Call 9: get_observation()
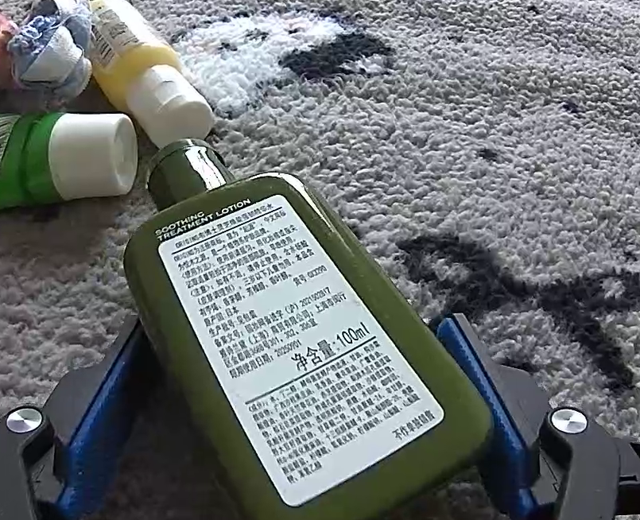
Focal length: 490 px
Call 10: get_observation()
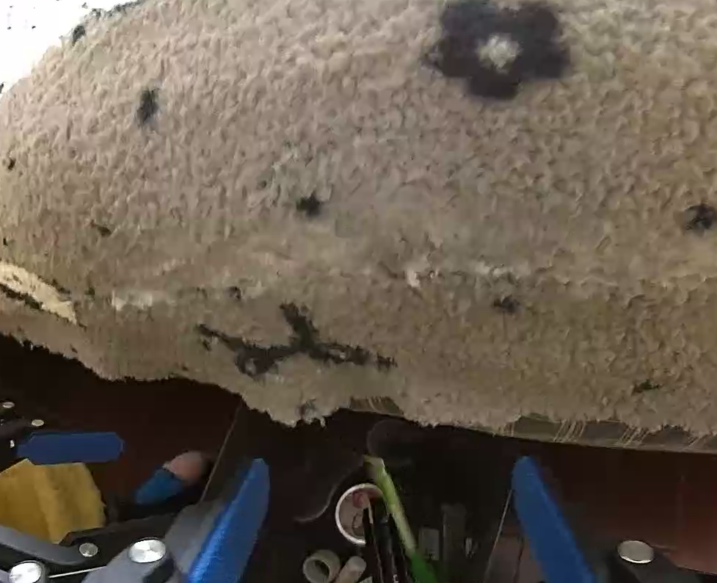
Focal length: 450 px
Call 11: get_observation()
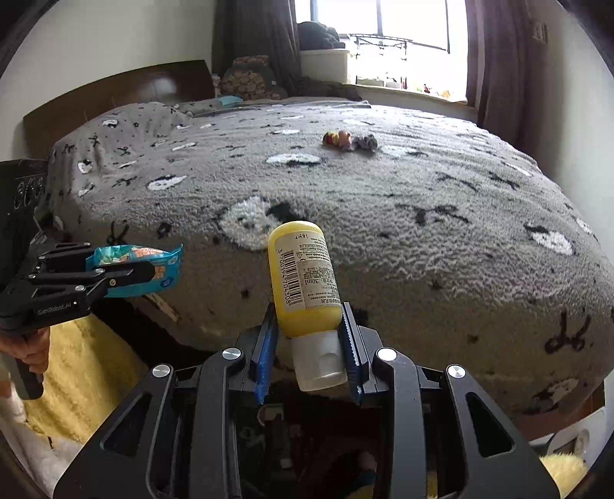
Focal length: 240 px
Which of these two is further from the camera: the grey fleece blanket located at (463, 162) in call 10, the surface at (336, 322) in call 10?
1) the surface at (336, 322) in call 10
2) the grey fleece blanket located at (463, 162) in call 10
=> 1
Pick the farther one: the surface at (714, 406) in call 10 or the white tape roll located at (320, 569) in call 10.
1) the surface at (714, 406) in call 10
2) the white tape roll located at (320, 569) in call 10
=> 2
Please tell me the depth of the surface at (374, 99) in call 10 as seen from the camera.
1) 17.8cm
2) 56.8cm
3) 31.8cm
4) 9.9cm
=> 4
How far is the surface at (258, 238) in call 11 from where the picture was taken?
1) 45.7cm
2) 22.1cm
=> 2
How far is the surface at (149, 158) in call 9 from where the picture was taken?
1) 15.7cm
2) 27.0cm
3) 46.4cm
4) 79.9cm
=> 1
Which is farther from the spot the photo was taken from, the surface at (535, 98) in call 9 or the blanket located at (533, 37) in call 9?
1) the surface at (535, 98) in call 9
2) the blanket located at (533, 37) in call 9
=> 2
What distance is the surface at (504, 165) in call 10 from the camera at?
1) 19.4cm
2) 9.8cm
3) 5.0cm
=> 2
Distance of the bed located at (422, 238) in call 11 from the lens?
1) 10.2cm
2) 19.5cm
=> 2
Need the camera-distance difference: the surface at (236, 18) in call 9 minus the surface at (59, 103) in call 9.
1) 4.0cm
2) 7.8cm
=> 1
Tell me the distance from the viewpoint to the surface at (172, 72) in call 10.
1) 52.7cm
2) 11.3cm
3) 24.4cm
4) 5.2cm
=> 2
